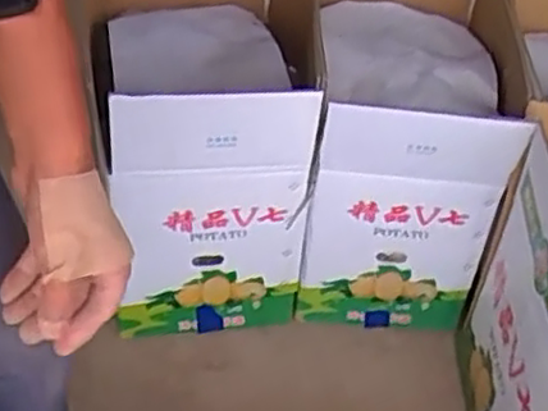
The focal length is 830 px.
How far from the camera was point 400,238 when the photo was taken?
3.977ft

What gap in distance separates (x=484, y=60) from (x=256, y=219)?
424 mm

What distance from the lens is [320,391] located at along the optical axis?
50.97 inches

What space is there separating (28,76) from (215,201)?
0.647 m

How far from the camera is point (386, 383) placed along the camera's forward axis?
1292mm

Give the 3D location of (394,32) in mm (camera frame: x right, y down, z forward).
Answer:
(184, -263, 1260)

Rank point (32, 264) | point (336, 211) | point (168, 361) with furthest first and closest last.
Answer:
1. point (168, 361)
2. point (336, 211)
3. point (32, 264)

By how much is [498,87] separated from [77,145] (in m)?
0.836

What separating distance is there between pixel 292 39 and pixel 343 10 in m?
0.106

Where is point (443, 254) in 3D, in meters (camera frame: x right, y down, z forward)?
(0.252, 0.072, 1.229)

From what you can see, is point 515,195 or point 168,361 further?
point 168,361

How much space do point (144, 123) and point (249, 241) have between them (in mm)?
239

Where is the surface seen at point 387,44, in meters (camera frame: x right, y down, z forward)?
(0.168, -0.238, 1.226)

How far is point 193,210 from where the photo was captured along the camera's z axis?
1138 millimetres

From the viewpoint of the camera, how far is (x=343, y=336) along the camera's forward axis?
1.337 m

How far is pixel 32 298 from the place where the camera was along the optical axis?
0.599 metres

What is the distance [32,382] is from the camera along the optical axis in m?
0.719

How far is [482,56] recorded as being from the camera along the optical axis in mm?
1255

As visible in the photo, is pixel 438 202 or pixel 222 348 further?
pixel 222 348

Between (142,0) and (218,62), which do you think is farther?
(142,0)

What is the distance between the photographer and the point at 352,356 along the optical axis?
4.336ft

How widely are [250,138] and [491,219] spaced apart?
1.257ft

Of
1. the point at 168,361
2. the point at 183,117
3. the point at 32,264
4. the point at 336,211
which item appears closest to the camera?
the point at 32,264
